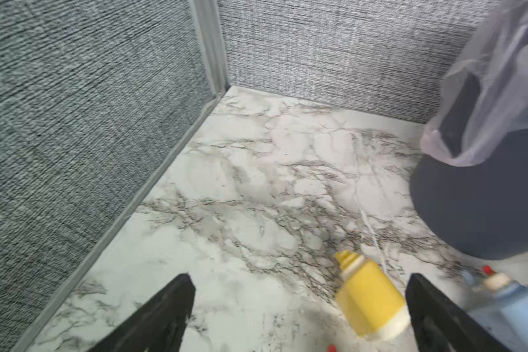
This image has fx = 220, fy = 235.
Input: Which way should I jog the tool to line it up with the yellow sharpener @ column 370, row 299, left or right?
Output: right
